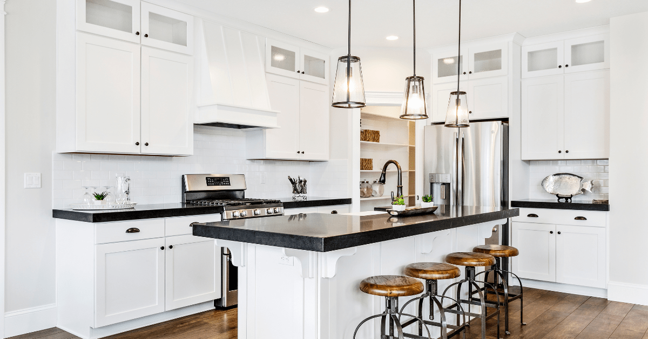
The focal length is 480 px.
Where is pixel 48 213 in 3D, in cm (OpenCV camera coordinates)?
(-209, 33, 367)

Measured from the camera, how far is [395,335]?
118 inches

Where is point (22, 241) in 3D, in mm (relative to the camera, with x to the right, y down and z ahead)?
(-2196, 521, 3527)

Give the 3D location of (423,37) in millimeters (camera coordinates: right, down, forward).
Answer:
(1064, -1417, 5199)

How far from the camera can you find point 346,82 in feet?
8.59

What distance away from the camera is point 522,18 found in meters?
4.56

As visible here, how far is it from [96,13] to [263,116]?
1.66 m

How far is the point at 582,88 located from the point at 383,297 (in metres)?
3.44

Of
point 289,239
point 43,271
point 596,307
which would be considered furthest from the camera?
point 596,307

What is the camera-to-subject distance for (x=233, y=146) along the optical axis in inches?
200

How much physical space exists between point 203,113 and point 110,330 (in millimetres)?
1906

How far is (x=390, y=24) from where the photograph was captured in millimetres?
4773

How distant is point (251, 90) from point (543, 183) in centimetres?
333

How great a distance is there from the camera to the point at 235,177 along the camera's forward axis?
4.99 meters

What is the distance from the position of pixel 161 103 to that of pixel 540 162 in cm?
411

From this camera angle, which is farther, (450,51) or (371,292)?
(450,51)

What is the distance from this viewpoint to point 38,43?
142 inches

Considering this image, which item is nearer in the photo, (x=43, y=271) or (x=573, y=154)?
(x=43, y=271)

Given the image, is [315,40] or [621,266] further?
[315,40]

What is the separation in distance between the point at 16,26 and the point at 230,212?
2073 millimetres

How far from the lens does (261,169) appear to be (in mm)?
5355

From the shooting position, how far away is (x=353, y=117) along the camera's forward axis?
5.59 m

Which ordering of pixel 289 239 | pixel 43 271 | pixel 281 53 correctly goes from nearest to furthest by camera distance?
pixel 289 239
pixel 43 271
pixel 281 53
